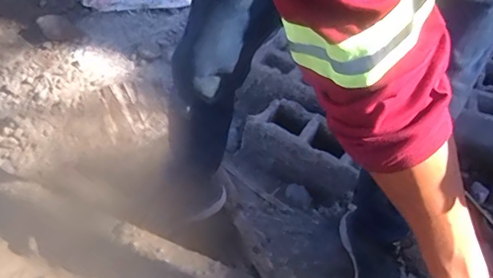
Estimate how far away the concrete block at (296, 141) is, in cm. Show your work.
Endpoints: (246, 120), (356, 181)
True size ≈ 32.2 cm
Size in the image = √((356 − 246)² + (181 − 120)²) = 126 px
Focal length ≈ 460 px
Distance from the camera = focal length × true size / size in the image = 460 × 32.2 / 126 = 117.6 cm
